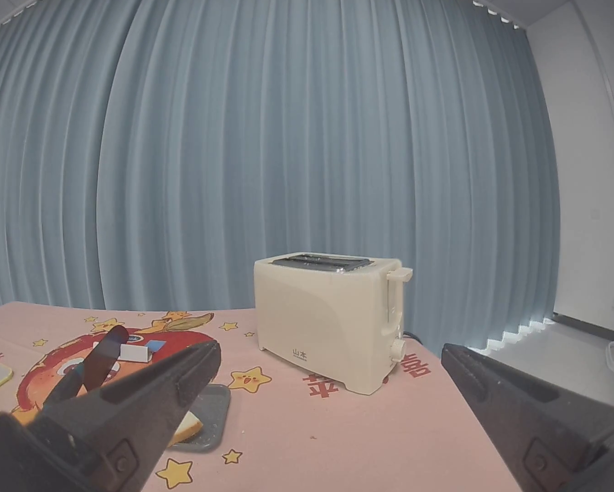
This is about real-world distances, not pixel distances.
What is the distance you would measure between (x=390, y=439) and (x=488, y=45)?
2410 mm

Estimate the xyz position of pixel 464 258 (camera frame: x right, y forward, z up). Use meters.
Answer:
(0.958, 1.269, -0.091)

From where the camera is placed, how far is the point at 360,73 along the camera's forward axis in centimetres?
104.7

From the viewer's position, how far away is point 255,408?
0.863ft

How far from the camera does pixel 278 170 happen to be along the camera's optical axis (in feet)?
3.487

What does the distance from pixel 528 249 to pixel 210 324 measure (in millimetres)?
2084

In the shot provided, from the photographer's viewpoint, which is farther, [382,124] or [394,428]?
[382,124]

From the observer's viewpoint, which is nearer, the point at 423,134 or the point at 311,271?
the point at 311,271

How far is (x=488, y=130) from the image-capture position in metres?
1.203

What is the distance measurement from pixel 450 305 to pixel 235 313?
129.1 centimetres

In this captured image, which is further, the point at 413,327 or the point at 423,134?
the point at 413,327

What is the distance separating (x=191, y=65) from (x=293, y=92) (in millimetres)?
539

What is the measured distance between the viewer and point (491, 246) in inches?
50.97

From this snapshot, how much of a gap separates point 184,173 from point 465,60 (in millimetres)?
1912

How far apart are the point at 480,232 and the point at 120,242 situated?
201.2 centimetres

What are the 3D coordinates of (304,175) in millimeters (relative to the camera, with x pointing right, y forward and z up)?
(-13, 1062, 324)

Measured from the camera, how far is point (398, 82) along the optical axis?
1.085 meters

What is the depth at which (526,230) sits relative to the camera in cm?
133.2

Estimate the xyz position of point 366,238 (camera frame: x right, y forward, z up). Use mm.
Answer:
(298, 1159, 37)

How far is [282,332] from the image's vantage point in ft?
1.158

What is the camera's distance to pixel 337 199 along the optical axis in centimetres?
112.7

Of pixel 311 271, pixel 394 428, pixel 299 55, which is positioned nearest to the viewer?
pixel 394 428

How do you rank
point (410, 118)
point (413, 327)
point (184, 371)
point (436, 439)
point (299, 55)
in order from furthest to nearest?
point (413, 327) → point (410, 118) → point (299, 55) → point (436, 439) → point (184, 371)
